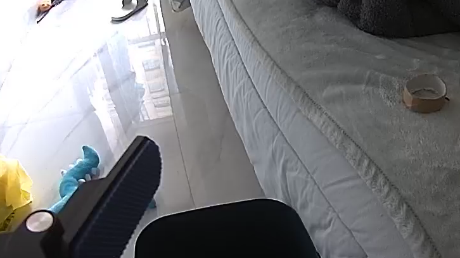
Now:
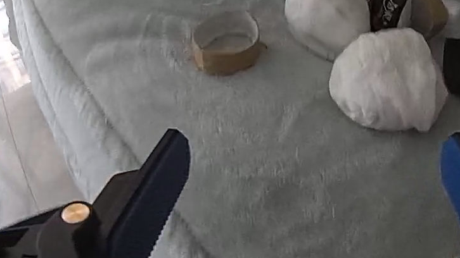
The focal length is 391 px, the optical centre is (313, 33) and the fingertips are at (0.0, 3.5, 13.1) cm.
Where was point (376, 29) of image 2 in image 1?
out of view
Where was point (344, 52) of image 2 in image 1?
out of view
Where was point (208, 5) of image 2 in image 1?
[409, 70]
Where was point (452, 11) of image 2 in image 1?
out of view
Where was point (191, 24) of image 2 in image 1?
[399, 81]
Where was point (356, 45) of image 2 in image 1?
out of view
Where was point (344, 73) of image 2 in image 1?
out of view
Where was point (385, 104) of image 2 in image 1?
out of view
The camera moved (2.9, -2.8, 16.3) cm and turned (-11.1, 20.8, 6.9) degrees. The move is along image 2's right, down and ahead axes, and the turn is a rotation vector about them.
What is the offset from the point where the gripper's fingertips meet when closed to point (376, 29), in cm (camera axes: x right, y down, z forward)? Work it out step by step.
Same point in image 1: out of view, so can't triangulate
Estimated depth ≈ 29.1 cm
Right of the camera = (x − centre x) × depth / focal length = (376 − 313) × 29.1 / 391 = 4.7 cm
Down from the camera = (y − centre y) × depth / focal length = (29 − 33) × 29.1 / 391 = -0.3 cm
From the fingertips = (right, down, depth) − fingertips = (4.7, -0.3, 29.1) − (0.0, 3.5, 13.1) = (4.7, -3.8, 16.0) cm
Between the fingers? no
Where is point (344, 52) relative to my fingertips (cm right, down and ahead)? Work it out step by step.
Same point in image 1: out of view, so can't triangulate
Estimated depth ≈ 23.8 cm
Right of the camera = (x − centre x) × depth / focal length = (344 − 313) × 23.8 / 391 = 1.9 cm
Down from the camera = (y − centre y) × depth / focal length = (52 − 33) × 23.8 / 391 = 1.2 cm
From the fingertips = (right, down, depth) − fingertips = (1.9, 1.2, 23.8) − (0.0, 3.5, 13.1) = (1.9, -2.3, 10.7) cm
Between the fingers? no
